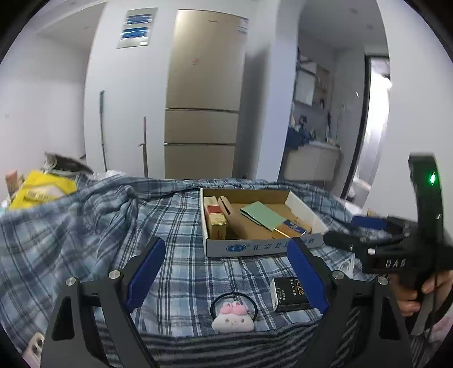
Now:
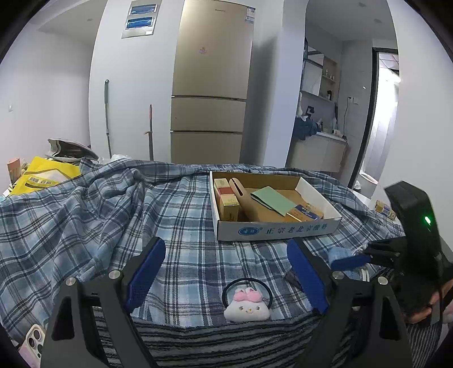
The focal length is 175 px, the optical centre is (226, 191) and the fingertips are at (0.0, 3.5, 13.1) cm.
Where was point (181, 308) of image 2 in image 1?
[172, 320]
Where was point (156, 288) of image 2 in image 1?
[150, 302]
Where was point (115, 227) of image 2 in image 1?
[111, 244]
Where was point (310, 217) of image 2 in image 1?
[297, 232]
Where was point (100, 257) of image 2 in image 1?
[97, 272]
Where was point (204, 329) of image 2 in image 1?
[193, 338]
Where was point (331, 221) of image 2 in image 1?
[318, 235]
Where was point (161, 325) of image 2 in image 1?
[154, 335]
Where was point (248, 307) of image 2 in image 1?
[233, 320]
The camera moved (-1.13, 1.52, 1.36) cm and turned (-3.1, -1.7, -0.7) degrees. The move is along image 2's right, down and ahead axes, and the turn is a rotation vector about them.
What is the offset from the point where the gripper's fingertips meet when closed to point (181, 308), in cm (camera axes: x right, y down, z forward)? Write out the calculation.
Same point in image 1: (172, 320)
Lens distortion: too large to triangulate
Depth by eye ≈ 15.5 cm
Right of the camera ≈ -5.0 cm
Down from the camera ≈ 12.9 cm
From the fingertips = (right, down, depth) - fingertips = (-5.0, 12.9, 15.5) - (0.0, 3.5, 13.1) = (-5.0, 9.4, 2.4) cm
Would the fingertips close on that exact spot? no
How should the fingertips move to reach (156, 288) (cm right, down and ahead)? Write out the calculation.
Same point in image 1: (150, 302)
Lens distortion: too large to triangulate
Depth by eye ≈ 16.5 cm
Right of the camera ≈ -7.9 cm
Down from the camera ≈ 11.1 cm
From the fingertips = (right, down, depth) - fingertips = (-7.9, 11.1, 16.5) - (0.0, 3.5, 13.1) = (-7.9, 7.6, 3.4) cm
Would the fingertips close on that exact spot? no
